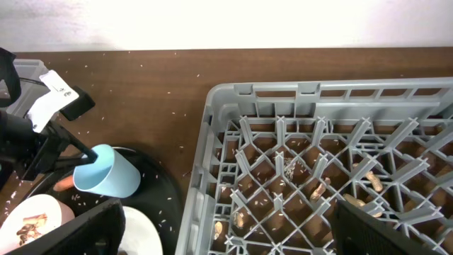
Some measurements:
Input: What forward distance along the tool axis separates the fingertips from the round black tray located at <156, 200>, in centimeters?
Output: 23.6 cm along the approach axis.
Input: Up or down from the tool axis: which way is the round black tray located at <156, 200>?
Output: In the end effector's frame, pointing straight at the round black tray located at <156, 200> requires the gripper to move down.
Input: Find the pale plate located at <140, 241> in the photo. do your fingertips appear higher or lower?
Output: The fingertips are higher in the photo.
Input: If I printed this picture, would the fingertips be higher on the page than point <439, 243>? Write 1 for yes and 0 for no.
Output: 1.
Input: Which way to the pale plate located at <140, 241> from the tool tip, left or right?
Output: Left, I think.
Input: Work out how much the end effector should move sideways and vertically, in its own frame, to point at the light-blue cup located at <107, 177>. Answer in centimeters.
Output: The in-plane displacement from the gripper axis to the light-blue cup located at <107, 177> amounts to 17.9 cm left and 14.3 cm down.
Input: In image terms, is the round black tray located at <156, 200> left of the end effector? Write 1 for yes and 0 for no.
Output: 1
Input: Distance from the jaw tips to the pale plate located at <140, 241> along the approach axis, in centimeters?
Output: Estimated 18.7 cm.
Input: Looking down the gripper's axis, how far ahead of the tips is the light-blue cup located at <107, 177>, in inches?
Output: Approx. 8.3 in.
